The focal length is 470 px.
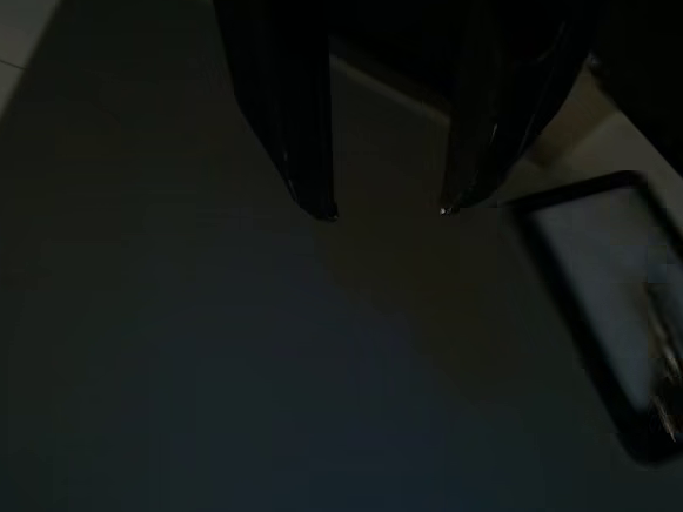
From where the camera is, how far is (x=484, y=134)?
0.274 ft

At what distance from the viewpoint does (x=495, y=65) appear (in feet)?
0.243

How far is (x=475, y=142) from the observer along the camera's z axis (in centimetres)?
8.9

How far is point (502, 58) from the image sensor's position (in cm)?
7.1

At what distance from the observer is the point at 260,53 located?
2.84 inches

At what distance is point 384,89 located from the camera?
86.5cm
